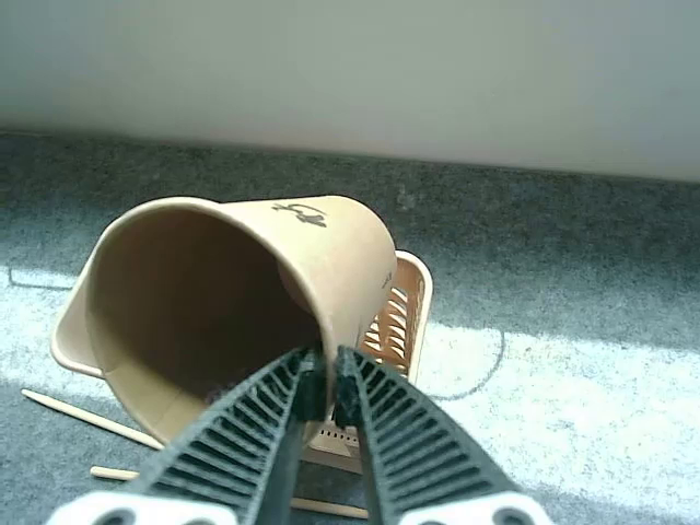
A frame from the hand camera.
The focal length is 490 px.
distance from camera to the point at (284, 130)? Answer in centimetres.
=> 43.3
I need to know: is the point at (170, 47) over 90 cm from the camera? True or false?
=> False.
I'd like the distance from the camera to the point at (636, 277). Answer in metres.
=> 0.369
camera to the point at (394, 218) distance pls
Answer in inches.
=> 16.1
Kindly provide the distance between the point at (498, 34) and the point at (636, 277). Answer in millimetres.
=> 203
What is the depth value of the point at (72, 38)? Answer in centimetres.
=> 37.8
